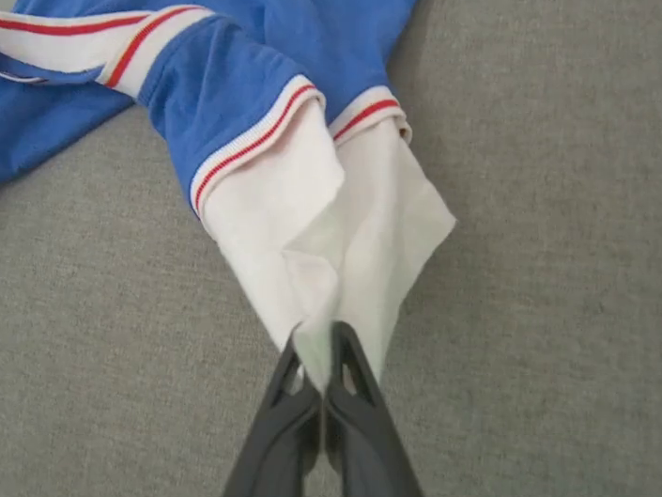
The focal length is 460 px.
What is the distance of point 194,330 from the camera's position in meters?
0.207

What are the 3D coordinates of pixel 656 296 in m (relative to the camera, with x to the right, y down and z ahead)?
(0.113, 0.017, 0.161)

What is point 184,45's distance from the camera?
0.662 ft

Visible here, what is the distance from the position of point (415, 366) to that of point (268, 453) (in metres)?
0.117

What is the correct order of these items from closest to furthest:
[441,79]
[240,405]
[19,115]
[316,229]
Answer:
[316,229]
[240,405]
[441,79]
[19,115]

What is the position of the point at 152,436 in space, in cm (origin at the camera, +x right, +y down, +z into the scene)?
(-8.0, 8.4, 20.0)

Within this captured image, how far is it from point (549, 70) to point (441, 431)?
160mm

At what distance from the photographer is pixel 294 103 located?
0.163 m

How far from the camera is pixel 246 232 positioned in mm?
150

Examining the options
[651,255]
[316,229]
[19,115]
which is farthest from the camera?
[19,115]

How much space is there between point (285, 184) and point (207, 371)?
0.317 ft

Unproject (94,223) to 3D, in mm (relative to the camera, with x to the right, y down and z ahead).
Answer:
(-126, -13, 244)

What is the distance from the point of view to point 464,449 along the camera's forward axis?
0.163 metres

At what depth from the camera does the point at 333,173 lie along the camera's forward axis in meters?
0.144

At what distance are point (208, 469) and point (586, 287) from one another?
0.165 meters

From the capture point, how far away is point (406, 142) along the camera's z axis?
17.1cm

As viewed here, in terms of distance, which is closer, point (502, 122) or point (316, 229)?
point (316, 229)

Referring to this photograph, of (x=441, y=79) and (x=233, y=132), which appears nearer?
(x=233, y=132)

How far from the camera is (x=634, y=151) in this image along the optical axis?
0.183 metres

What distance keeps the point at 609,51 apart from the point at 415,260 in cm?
14.0

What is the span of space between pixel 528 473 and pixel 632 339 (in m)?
0.058

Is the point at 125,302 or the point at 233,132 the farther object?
the point at 125,302

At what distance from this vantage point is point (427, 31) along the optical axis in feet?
0.774
